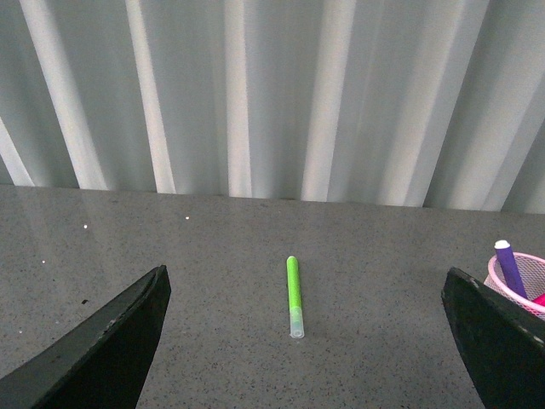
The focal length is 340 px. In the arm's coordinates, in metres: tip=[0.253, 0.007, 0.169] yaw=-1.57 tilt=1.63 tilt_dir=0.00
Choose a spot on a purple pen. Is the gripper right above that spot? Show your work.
Purple pen: pixel (504, 251)
Spot straight below the gripper: below the image
Error right in the image: about 0.261 m
Error up in the image: about 0.238 m
Image right, in the arm's axes = (cos(yaw), sin(yaw)) = (cos(-1.57), sin(-1.57)) = (0.001, -1.000)
Image up, in the arm's axes = (-sin(yaw), cos(yaw)) = (1.000, 0.001)
Move = error right * image right + error up * image up = 0.261 * (0.001, -1.000) + 0.238 * (1.000, 0.001) = (0.238, -0.261) m
New position = tip + move = (0.253, 0.007) + (0.238, -0.261) = (0.491, -0.254) m
Distance to move = sqrt(0.238^2 + (-0.261)^2) = 0.353 m
Lined up (within 0.02 m)? 0.353 >= 0.02, so no
